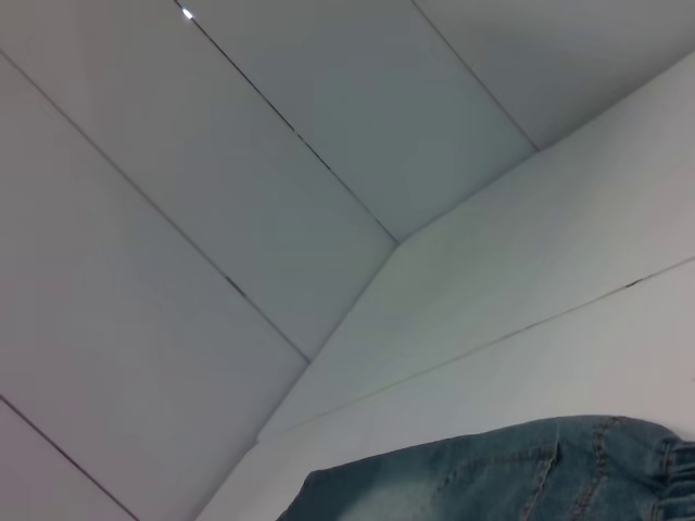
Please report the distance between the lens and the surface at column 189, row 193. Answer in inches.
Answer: 46.1 in.
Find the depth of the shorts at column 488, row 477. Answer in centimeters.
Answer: 47.9 cm.
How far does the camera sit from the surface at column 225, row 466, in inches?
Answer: 40.6 in.
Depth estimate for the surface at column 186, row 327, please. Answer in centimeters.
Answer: 108.2 cm.
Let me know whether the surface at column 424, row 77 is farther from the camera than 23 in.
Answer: Yes.
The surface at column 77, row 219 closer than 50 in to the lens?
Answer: Yes.
